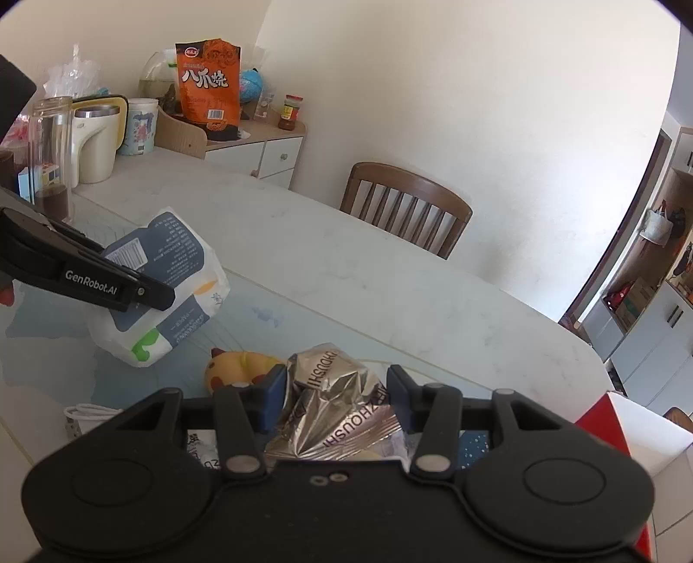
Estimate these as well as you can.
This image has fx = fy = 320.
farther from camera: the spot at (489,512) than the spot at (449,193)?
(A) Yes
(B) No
(B) No
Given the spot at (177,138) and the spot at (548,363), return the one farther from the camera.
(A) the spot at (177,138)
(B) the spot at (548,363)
(A) the spot at (177,138)
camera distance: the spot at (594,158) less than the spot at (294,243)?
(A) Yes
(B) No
(B) No
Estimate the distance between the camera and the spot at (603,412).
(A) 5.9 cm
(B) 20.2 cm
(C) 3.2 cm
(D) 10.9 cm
(B) 20.2 cm
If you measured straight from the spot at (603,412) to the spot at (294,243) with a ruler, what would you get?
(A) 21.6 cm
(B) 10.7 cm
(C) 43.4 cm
(C) 43.4 cm
